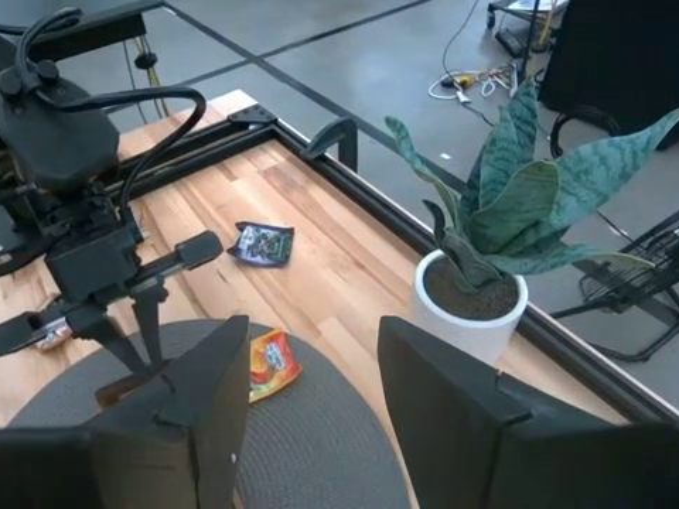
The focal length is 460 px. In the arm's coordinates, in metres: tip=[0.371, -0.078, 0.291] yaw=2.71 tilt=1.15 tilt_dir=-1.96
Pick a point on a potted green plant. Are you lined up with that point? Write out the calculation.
Potted green plant: at (529, 197)
Where the gripper would land, going straight down: below the picture
Gap right in the picture ≈ 0.142 m
Gap up in the picture ≈ 0.171 m
Picture right, in the arm's axes = (cos(yaw), sin(yaw)) = (cos(2.71), sin(2.71)) = (-0.908, 0.418)
Picture up, in the arm's axes = (-sin(yaw), cos(yaw)) = (-0.418, -0.908)
Move = gap right × picture right + gap up × picture up = 0.142 × (-0.908, 0.418) + 0.171 × (-0.418, -0.908) = (-0.200, -0.096) m
New position = tip + move = (0.371, -0.078) + (-0.200, -0.096) = (0.171, -0.174) m
Length of the move = √((-0.200)² + (-0.096)²) = 0.222 m
Lined up (within 0.02 m)? 0.222 ≥ 0.02, so no
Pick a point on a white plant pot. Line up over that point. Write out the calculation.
White plant pot: at (476, 337)
Where the gripper would land, going straight down: below the picture
Gap right in the picture ≈ 0.133 m
Gap up in the picture ≈ 0.161 m
Picture right, in the arm's axes = (cos(yaw), sin(yaw)) = (cos(2.71), sin(2.71)) = (-0.908, 0.418)
Picture up, in the arm's axes = (-sin(yaw), cos(yaw)) = (-0.418, -0.908)
Move = gap right × picture right + gap up × picture up = 0.133 × (-0.908, 0.418) + 0.161 × (-0.418, -0.908) = (-0.188, -0.091) m
New position = tip + move = (0.371, -0.078) + (-0.188, -0.091) = (0.183, -0.169) m
Length of the move = √((-0.188)² + (-0.091)²) = 0.209 m
Lined up already (within 0.02 m)? 0.209 ≥ 0.02, so no
